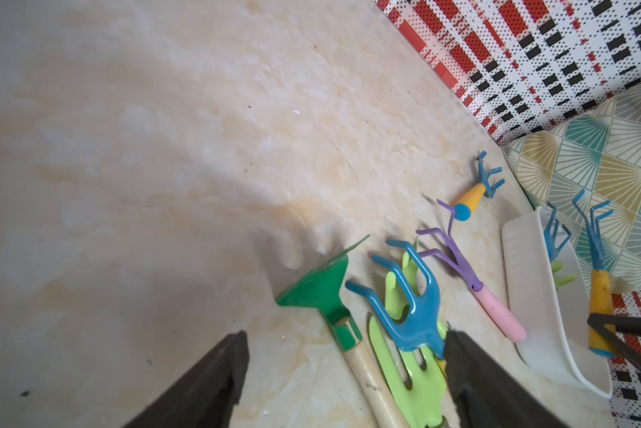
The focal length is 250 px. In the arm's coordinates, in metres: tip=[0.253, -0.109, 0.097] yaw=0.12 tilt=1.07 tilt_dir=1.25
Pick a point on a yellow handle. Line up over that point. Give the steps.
Yellow handle: pixel (600, 296)
Going straight down, the gripper lands at: (260, 341)
Offset right in the picture: about 0.413 m
Offset up in the picture: about 0.044 m
Picture right, in the arm's axes = (cos(yaw), sin(yaw)) = (cos(0.12), sin(0.12)) = (0.993, 0.120)
Picture up, in the arm's axes = (-sin(yaw), cos(yaw)) = (-0.120, 0.993)
Move = offset right * picture right + offset up * picture up = 0.413 * (0.993, 0.120) + 0.044 * (-0.120, 0.993) = (0.405, 0.093) m
New position = tip + move = (0.253, -0.109) + (0.405, 0.093) = (0.658, -0.016) m
Length of the move = sqrt(0.405^2 + 0.093^2) = 0.416 m
Already lined up (within 0.02 m)? 0.416 >= 0.02, so no
